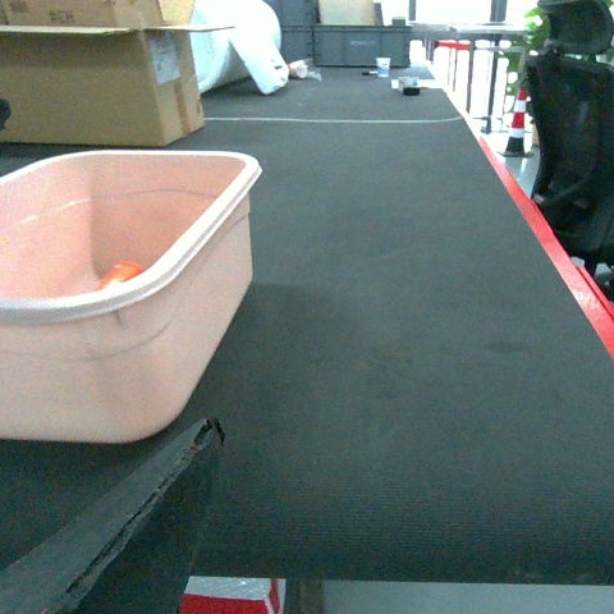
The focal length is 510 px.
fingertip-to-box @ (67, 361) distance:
0.30 metres
